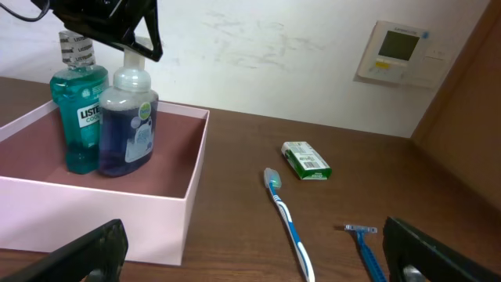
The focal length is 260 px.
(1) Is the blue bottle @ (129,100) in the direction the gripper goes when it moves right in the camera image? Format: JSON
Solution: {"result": "no"}
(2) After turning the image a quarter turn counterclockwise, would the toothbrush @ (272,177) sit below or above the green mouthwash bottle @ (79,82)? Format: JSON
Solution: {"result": "above"}
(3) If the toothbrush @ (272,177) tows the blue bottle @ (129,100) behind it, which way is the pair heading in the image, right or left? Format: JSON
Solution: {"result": "right"}
